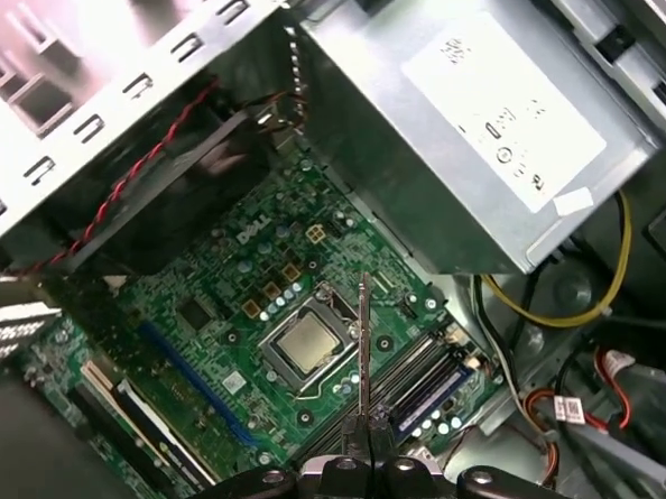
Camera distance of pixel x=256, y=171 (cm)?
About 24.7 cm.
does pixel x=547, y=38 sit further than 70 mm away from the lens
Yes.
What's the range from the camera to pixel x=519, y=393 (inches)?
About 11.8 in.
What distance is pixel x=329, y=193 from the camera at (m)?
About 0.317 m.
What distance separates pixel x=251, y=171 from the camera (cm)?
About 24.4 cm.
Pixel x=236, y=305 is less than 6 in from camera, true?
No.
